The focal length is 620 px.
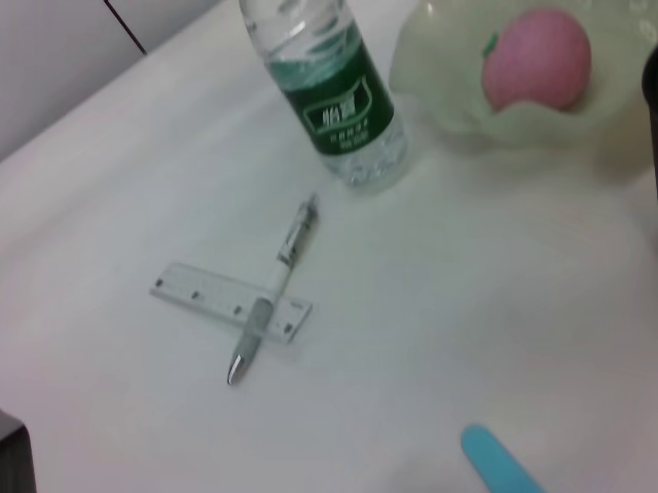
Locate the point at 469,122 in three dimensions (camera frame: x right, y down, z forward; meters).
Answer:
(0.078, -0.073, 0.364)

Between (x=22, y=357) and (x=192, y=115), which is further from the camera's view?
(x=192, y=115)

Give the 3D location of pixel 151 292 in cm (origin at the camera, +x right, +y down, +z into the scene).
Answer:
(-13.5, 3.2, 45.9)

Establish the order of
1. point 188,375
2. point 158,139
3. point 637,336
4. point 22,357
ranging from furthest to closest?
point 158,139
point 22,357
point 188,375
point 637,336

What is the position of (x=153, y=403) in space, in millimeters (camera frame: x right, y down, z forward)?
(-112, 96, 387)

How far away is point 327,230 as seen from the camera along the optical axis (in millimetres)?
422

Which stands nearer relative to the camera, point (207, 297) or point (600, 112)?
point (600, 112)

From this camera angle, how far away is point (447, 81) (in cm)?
42.6

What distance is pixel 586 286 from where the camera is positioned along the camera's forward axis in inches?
12.31

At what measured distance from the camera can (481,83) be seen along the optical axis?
1.307 feet

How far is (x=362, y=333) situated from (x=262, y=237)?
12.8cm

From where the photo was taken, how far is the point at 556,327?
0.305m

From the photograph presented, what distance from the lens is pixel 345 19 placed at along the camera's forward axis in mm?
365

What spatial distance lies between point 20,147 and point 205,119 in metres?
0.307

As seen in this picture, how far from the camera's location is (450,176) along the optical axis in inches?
15.93

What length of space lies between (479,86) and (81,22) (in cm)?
53.0

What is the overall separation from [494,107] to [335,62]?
0.109 metres

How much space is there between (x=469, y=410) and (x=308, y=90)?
0.198 metres

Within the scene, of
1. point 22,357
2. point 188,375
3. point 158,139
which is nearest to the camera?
point 188,375

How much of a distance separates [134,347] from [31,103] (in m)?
0.463

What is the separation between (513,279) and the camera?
333 millimetres

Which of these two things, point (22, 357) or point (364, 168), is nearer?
point (364, 168)

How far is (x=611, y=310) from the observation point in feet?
0.981
